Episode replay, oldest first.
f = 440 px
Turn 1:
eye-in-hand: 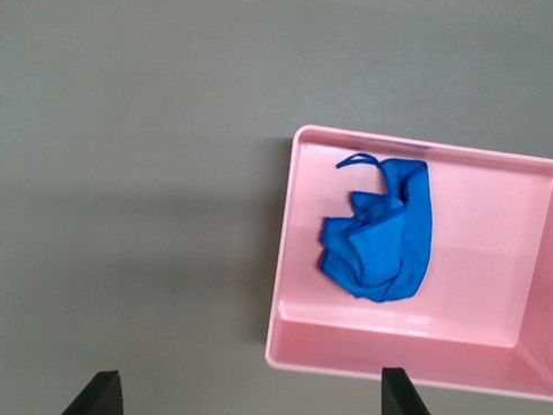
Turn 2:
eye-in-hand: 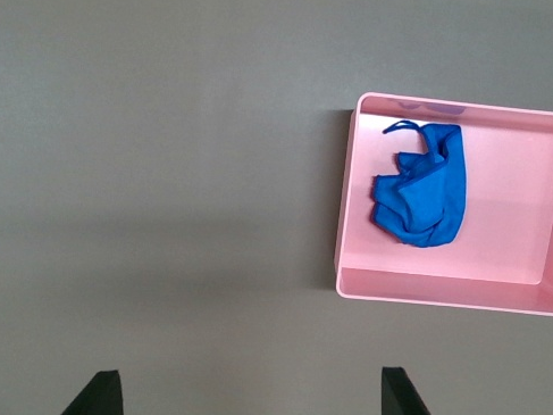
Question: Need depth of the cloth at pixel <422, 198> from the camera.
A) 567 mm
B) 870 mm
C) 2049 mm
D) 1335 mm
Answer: A) 567 mm

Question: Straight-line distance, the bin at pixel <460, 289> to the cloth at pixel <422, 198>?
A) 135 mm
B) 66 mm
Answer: A) 135 mm

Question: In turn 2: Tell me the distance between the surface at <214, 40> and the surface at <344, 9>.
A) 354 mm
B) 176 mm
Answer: B) 176 mm

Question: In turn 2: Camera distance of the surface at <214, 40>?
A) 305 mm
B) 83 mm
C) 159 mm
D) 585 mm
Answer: D) 585 mm

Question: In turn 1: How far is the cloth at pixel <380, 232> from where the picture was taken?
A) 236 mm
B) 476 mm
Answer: B) 476 mm

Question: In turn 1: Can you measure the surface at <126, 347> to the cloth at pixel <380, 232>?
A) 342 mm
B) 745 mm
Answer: A) 342 mm

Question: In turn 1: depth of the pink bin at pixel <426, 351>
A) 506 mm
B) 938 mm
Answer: A) 506 mm

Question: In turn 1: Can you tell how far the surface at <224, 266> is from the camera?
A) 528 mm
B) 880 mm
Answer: A) 528 mm

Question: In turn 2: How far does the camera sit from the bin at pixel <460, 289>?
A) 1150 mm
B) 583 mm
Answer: B) 583 mm

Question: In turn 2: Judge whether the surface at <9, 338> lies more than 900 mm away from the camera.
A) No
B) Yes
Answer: A) No

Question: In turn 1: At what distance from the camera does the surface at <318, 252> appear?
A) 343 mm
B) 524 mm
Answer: B) 524 mm

